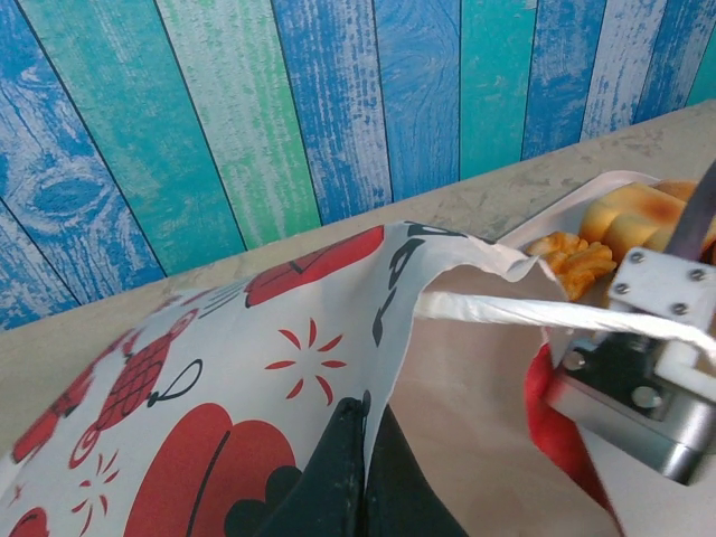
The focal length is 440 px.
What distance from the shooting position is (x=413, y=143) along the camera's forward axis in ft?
1.691

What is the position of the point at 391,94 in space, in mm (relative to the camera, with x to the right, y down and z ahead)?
(33, -189, 472)

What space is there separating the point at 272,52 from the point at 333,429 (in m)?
0.412

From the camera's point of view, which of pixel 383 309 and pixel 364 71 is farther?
pixel 364 71

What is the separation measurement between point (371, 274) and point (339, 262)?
16 millimetres

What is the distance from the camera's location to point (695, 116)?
0.597m

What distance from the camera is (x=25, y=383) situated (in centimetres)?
39.3

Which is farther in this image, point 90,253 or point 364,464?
point 90,253

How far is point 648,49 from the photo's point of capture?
0.557m

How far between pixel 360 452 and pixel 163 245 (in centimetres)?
46.4

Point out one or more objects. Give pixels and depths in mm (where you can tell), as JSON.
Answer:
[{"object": "tray", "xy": [582, 194], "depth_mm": 478}, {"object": "bag", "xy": [224, 380], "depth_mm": 131}, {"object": "white cord", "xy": [526, 312]}]

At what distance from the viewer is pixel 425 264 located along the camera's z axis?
0.318 feet

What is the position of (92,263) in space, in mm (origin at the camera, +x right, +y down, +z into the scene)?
(-284, -6, 460)

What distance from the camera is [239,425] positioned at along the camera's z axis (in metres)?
0.121

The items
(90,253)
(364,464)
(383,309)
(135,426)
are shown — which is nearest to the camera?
(364,464)

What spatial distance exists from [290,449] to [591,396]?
84 millimetres

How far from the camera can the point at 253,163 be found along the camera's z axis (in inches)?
18.21

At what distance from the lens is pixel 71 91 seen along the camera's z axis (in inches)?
14.52
